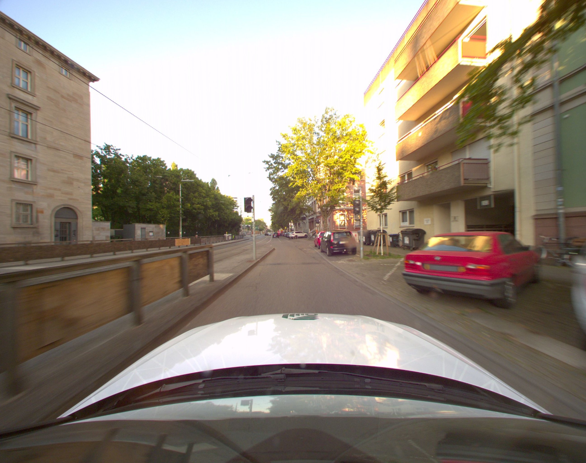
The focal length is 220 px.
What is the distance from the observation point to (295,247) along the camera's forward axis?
21.5 metres

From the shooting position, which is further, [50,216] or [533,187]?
[50,216]

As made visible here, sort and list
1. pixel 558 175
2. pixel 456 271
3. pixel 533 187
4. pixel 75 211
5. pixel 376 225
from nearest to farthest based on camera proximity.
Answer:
pixel 456 271 < pixel 558 175 < pixel 533 187 < pixel 376 225 < pixel 75 211

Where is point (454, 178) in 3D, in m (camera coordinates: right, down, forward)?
(7.37, -2.40, 10.27)

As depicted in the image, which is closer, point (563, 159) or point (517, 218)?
point (563, 159)

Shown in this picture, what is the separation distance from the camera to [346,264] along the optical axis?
9.83 metres

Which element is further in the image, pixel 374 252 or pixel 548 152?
pixel 374 252

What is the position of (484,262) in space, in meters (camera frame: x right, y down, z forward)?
(3.19, 0.55, 3.74)

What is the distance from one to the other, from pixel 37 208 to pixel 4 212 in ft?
7.38

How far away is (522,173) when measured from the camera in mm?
8811

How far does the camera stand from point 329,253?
1326 centimetres

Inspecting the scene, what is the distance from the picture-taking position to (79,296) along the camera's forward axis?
8.41 ft

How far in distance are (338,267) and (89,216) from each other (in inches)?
1223

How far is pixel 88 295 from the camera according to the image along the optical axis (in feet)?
8.73

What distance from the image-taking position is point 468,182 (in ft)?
32.5

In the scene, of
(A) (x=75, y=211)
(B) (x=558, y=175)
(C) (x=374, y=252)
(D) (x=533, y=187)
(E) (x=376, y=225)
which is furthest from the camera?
(A) (x=75, y=211)

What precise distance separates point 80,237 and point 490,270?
114 ft

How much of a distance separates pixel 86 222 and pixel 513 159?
3727 centimetres

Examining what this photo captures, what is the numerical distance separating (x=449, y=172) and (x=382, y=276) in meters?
7.16

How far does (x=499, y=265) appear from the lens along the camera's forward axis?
3845 millimetres

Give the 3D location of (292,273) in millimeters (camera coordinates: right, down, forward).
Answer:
(-167, 1557, 8054)

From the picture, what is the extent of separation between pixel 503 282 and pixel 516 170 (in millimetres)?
7997

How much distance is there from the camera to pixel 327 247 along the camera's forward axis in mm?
13462
